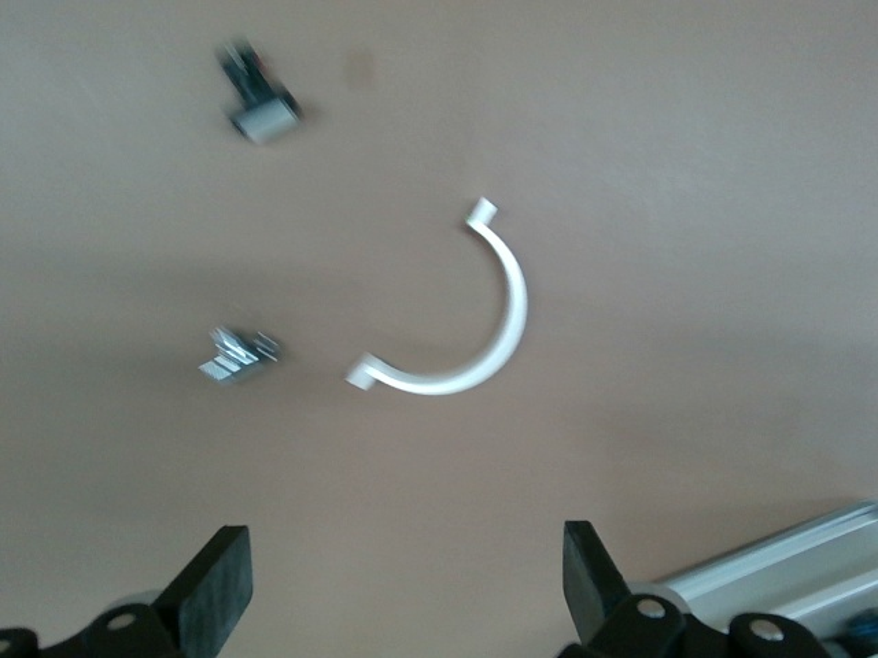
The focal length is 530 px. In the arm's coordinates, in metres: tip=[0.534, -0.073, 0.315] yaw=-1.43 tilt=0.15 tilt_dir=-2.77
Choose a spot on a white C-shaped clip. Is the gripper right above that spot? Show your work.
White C-shaped clip: pixel (371, 370)
Where the gripper would land: (418, 321)
Offset right in the image ≈ -0.043 m
Offset up in the image ≈ -0.040 m
Image right, in the arm's axes = (cos(yaw), sin(yaw)) = (cos(-1.43), sin(-1.43)) = (0.140, -0.990)
Image up, in the arm's axes = (-sin(yaw), cos(yaw)) = (0.990, 0.140)
Move = offset right × image right + offset up × image up = -0.043 × (0.140, -0.990) + (-0.040) × (0.990, 0.140) = (-0.046, 0.037) m
Goal = tip + move = (0.534, -0.073) + (-0.046, 0.037) = (0.488, -0.036) m
Length of the move = √((-0.046)² + 0.037²) = 0.059 m
Lined up (within 0.02 m)? 0.059 ≥ 0.02, so no
